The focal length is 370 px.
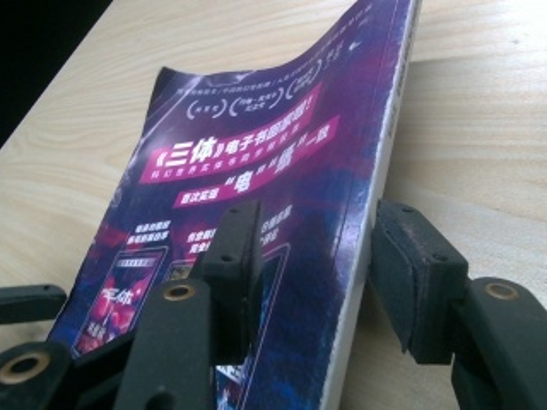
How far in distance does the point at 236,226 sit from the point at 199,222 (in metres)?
0.102

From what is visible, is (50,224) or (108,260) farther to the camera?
(50,224)

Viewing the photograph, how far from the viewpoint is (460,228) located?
12.7 cm

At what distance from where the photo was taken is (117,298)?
193 millimetres

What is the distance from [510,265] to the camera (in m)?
0.114

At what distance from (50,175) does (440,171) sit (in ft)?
1.116

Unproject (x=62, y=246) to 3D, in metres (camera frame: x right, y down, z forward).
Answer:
(-0.153, 0.030, 0.272)

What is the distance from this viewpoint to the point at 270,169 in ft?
0.575

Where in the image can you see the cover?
(332, 52)

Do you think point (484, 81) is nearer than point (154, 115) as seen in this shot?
Yes

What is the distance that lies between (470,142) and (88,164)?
291 mm

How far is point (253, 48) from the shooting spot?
26.4 centimetres

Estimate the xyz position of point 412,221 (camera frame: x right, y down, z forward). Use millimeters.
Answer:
(32, 4, 84)

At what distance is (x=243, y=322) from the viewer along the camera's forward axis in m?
0.076

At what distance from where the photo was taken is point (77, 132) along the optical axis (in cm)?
36.3

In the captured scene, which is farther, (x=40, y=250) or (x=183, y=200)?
(x=40, y=250)

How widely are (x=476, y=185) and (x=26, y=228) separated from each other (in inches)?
13.49

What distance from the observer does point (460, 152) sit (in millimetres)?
141
